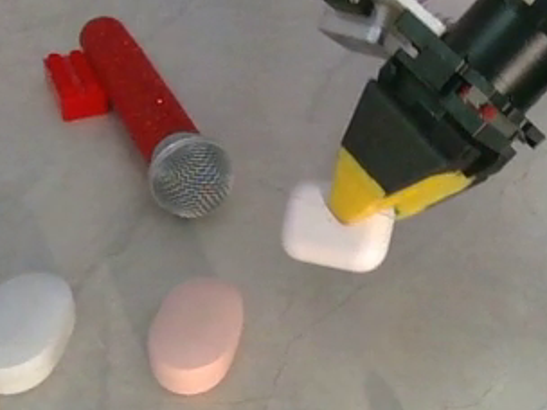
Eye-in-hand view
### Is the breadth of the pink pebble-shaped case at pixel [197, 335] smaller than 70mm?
yes

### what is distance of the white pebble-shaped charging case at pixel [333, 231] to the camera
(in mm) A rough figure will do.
368mm

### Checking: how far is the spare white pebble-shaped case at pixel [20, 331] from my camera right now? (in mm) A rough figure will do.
325mm

